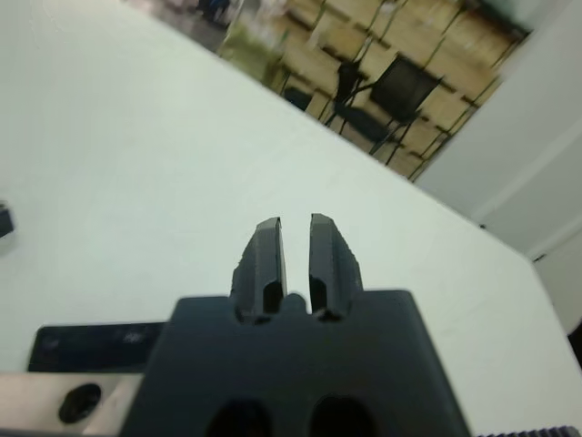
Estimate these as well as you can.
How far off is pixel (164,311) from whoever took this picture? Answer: 186 millimeters.
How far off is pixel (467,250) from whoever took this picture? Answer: 497 millimeters.
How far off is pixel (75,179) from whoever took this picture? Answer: 225 millimeters.
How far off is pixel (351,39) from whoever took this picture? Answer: 2384 millimeters.
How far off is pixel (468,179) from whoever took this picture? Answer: 2384 millimeters.
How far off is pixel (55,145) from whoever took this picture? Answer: 240 millimeters.
